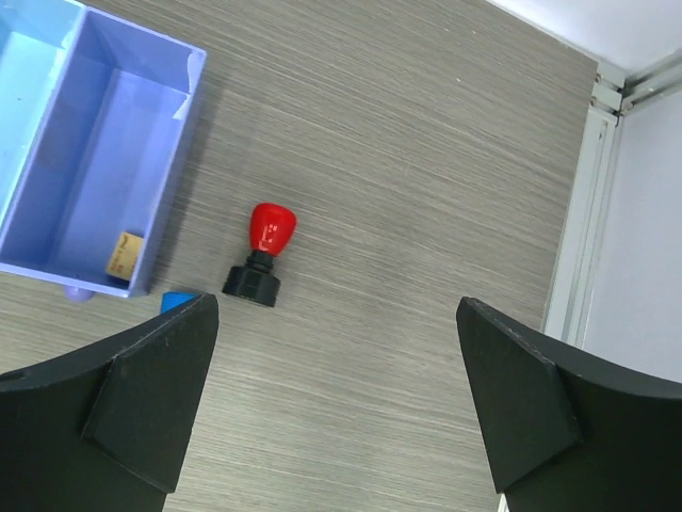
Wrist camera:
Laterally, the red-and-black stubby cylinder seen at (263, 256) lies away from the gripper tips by 5.7cm left.
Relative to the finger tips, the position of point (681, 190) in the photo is higher.
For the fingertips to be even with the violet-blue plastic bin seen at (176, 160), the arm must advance 14.4cm.
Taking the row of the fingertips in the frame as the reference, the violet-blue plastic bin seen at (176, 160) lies above it.
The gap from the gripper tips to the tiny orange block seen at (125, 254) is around 21.5cm.
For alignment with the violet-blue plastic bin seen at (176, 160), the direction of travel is left.
